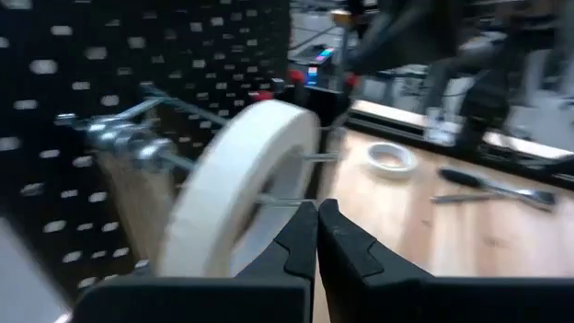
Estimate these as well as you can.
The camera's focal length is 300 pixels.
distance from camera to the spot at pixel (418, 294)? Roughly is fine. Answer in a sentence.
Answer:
That's 0.04m.
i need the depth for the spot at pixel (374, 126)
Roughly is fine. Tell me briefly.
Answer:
Close to 0.70m.
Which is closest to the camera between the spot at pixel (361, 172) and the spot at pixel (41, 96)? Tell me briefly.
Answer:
The spot at pixel (41, 96).
